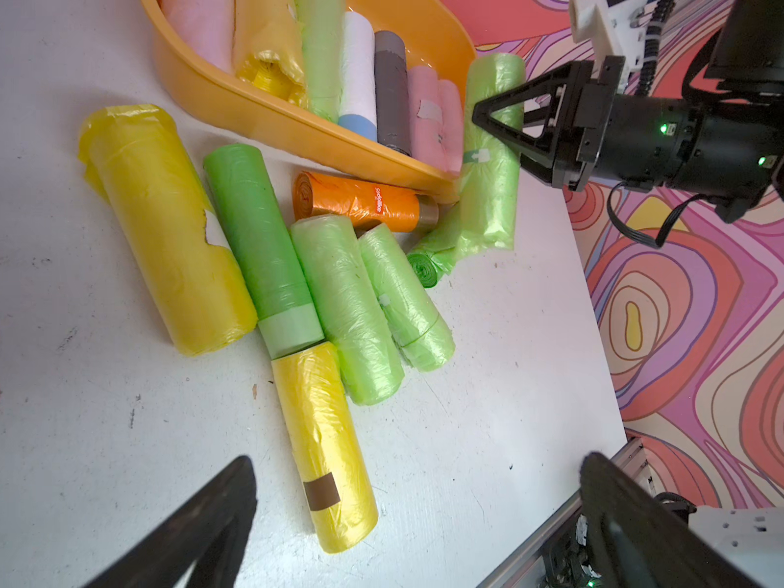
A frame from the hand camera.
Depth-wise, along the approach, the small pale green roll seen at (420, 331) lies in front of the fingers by 0.189 metres.
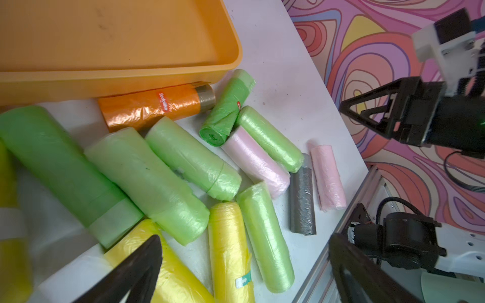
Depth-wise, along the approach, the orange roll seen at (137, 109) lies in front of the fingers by 0.141 metres.
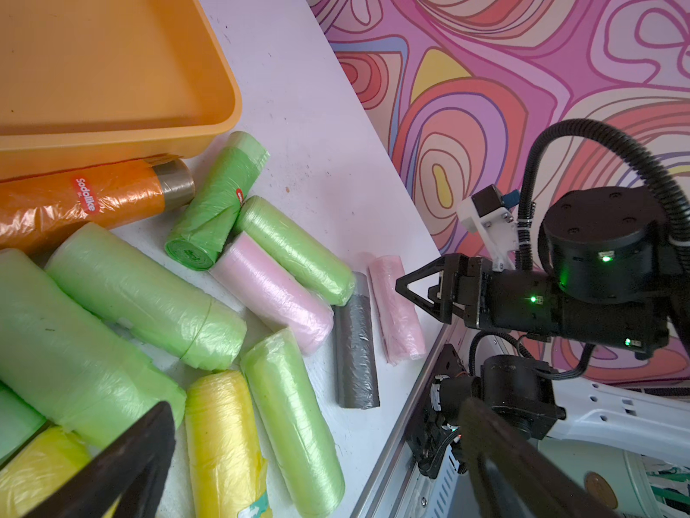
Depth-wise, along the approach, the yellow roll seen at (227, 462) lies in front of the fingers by 0.056 metres.
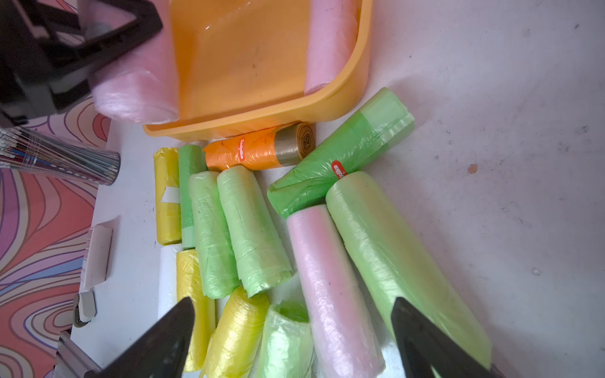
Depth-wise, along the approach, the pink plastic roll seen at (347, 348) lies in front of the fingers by 0.032 metres.
